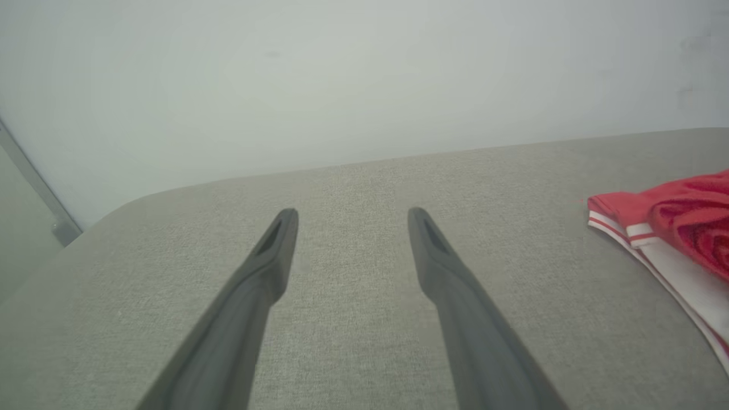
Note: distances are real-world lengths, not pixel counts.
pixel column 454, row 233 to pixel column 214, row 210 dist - 29.7 cm
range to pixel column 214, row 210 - 36.0 cm
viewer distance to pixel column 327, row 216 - 31.3 cm
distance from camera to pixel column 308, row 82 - 53.1 cm
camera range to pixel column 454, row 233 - 26.3 cm
